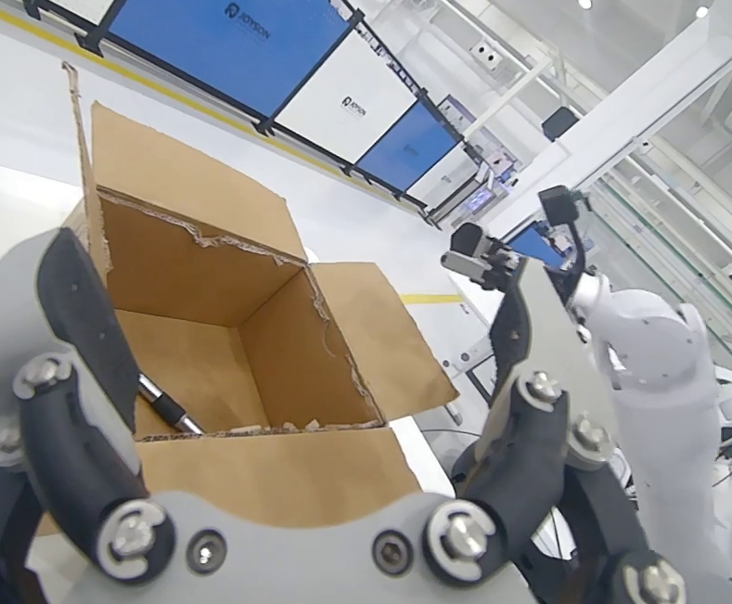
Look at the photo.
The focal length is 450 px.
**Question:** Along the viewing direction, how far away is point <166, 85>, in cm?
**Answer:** 246.9 centimeters.

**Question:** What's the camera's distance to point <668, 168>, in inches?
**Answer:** 341.9 inches.

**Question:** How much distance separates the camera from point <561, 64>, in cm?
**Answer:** 781.9 centimeters.

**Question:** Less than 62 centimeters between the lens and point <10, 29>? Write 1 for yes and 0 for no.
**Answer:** 0

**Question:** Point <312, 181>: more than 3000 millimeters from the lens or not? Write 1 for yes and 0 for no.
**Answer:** 1

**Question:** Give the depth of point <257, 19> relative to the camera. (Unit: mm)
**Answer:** 2447 millimeters.

